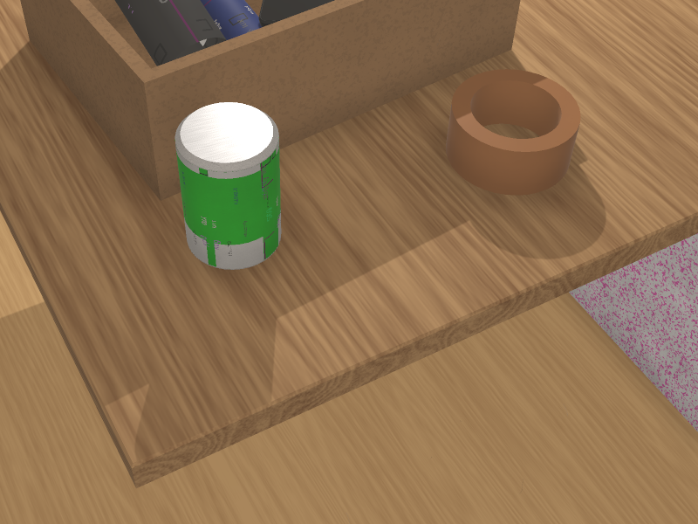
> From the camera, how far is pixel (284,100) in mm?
858
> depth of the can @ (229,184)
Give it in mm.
727
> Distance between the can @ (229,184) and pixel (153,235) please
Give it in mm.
121
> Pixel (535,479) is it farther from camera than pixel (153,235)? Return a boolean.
true
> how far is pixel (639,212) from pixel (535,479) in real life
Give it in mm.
644
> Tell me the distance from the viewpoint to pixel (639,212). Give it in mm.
855
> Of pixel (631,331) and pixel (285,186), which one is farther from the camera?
pixel (631,331)
